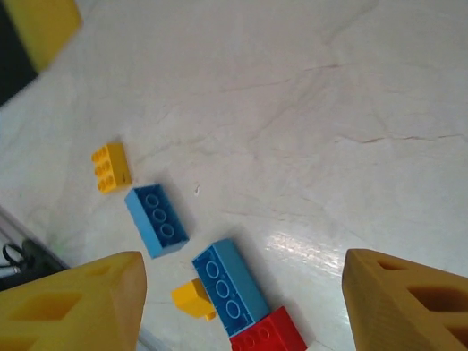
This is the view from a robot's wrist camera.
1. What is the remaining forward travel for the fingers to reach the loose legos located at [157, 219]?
about 18.2 cm
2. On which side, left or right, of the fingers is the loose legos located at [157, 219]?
left
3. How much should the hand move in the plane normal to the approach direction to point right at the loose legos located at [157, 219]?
left: 7.5 cm; down: 13.3 cm
